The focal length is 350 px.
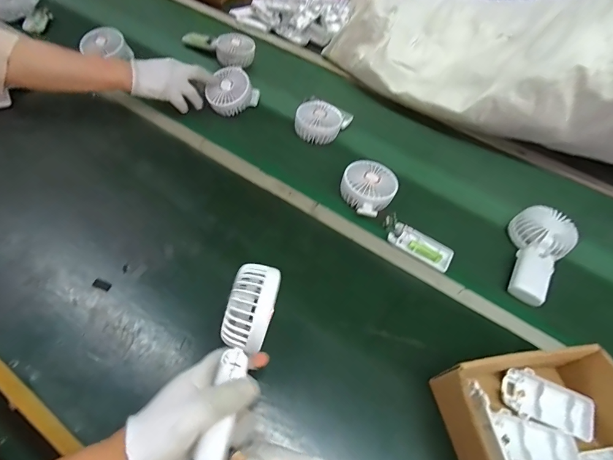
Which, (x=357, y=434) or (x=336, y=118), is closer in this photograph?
(x=357, y=434)

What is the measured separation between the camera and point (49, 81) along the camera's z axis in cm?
56.6

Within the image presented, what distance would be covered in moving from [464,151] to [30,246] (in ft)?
2.731

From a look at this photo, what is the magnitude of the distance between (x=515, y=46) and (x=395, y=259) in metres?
0.657

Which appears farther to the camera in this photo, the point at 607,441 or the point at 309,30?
the point at 309,30

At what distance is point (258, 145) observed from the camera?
2.301 feet

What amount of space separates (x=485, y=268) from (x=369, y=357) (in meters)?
0.346

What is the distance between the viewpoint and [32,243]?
435 millimetres

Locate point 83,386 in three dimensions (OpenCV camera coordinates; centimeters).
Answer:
(-23.6, 16.5, 34.7)

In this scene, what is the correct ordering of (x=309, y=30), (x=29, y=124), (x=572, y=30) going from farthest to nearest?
(x=309, y=30), (x=572, y=30), (x=29, y=124)

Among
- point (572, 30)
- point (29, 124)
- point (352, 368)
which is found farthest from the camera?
point (572, 30)

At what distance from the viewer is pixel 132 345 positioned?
1.259ft

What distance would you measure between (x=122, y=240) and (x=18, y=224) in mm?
156

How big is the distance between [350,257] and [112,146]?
425 millimetres

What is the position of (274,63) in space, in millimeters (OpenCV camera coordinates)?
(-86, -439, 908)

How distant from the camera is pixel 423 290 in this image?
1.633 ft

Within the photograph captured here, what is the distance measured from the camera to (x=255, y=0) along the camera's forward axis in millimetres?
954

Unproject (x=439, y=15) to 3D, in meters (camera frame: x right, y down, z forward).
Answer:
(0.346, -0.563, 0.943)

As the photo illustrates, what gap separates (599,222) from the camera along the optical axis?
71.1 cm

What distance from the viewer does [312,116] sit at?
0.656 meters

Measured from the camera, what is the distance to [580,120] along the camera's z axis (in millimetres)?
684

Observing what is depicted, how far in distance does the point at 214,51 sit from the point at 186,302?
2.059 feet

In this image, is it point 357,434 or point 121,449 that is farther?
point 357,434
